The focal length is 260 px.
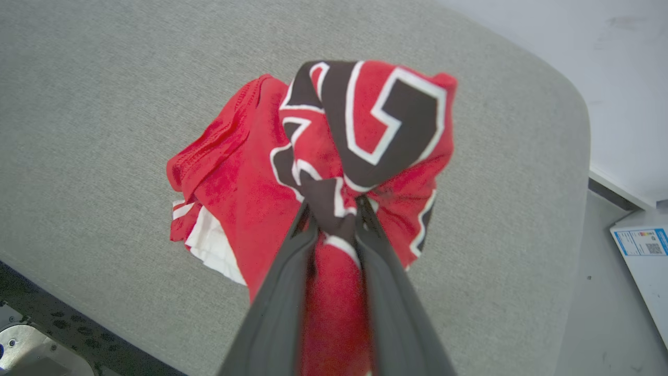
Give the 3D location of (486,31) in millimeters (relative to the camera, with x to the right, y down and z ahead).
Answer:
(215, -215, 348)

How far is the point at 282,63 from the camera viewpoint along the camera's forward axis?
0.260m

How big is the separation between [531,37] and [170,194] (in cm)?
64.2

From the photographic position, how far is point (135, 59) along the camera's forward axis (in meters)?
0.242

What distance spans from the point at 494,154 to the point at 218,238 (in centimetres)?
28.3

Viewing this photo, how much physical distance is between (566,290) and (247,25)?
43.5 centimetres

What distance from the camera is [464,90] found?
29.4 centimetres

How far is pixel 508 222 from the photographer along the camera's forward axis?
25.8cm

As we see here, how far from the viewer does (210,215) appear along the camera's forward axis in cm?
18.6

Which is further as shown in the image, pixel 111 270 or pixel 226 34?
pixel 226 34

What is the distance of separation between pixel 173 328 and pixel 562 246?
385mm

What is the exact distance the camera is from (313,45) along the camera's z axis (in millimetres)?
274

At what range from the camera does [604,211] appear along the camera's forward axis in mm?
702

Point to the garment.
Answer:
(235, 183)

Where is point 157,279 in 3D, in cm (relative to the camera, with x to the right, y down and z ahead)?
(-14.6, 7.8, 21.0)

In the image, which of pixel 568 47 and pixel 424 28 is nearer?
pixel 424 28

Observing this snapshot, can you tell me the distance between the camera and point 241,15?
0.272 m

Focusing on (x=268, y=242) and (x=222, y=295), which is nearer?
(x=268, y=242)
